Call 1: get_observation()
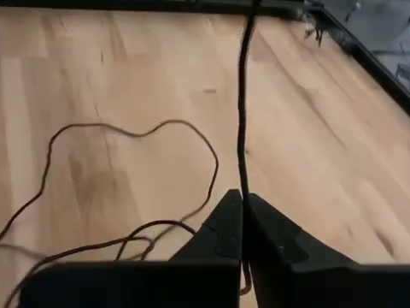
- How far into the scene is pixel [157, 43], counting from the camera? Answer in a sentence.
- The estimated depth of pixel [157, 43] from the camera is 37.6 cm.
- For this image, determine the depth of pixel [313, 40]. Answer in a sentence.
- The range from the camera to pixel [313, 40] is 49.3 cm.
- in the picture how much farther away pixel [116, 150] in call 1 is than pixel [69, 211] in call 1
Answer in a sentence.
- The distance from the camera to pixel [116, 150] in call 1 exceeds that to pixel [69, 211] in call 1 by 4.3 cm.
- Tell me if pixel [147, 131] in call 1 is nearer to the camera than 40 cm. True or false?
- true
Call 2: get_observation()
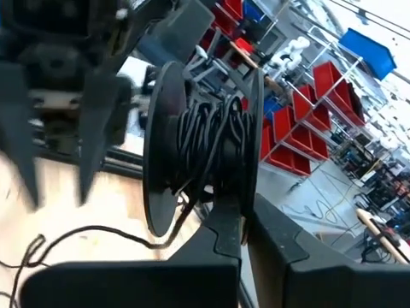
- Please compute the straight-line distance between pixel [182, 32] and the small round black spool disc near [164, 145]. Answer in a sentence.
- As the crow flies, pixel [182, 32] to the small round black spool disc near [164, 145] is 298.4 cm.
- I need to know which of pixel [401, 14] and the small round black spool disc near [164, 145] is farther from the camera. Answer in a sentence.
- Of pixel [401, 14] and the small round black spool disc near [164, 145], the more distant from the viewpoint is pixel [401, 14].
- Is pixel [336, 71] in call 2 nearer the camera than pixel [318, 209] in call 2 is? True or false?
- true
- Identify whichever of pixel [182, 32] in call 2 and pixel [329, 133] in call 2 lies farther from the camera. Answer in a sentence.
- Comparing pixel [329, 133] in call 2 and pixel [182, 32] in call 2, the more distant object is pixel [329, 133] in call 2.
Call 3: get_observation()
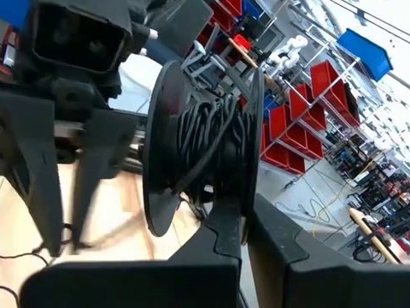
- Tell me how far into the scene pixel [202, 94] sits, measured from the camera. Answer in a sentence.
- The camera is separated from pixel [202, 94] by 399.2 cm.
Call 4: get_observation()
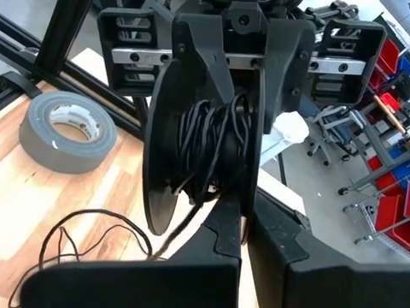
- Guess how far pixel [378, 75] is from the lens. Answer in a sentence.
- Along the camera's viewing axis, pixel [378, 75] is 382.8 cm out.
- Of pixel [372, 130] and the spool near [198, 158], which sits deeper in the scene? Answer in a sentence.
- Comparing the spool near [198, 158] and pixel [372, 130], the more distant object is pixel [372, 130].
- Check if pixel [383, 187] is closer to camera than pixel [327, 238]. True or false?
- false
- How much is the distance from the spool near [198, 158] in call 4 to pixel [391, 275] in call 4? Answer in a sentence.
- A string stretched from the spool near [198, 158] in call 4 to pixel [391, 275] in call 4 would measure 8.2 cm.
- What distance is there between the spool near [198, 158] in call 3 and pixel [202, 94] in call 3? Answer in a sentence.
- The distance from the spool near [198, 158] in call 3 to pixel [202, 94] in call 3 is 397.5 cm.
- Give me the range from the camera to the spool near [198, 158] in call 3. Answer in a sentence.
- The distance between the lens and the spool near [198, 158] in call 3 is 11.0 cm.
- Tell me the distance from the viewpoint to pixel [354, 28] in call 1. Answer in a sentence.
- Pixel [354, 28] in call 1 appears at a camera distance of 253.9 cm.
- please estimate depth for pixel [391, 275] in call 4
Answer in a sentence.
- From where the picture was taken, pixel [391, 275] in call 4 is about 3.4 cm away.
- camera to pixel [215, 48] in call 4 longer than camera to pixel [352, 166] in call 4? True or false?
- false
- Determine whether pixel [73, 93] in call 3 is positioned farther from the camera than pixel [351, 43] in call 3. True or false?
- false
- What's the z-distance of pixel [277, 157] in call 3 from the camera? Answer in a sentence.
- The scene depth at pixel [277, 157] in call 3 is 343.9 cm.
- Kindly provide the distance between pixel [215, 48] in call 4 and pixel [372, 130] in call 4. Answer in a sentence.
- Going straight from pixel [215, 48] in call 4 to pixel [372, 130] in call 4 covers 384.8 cm.
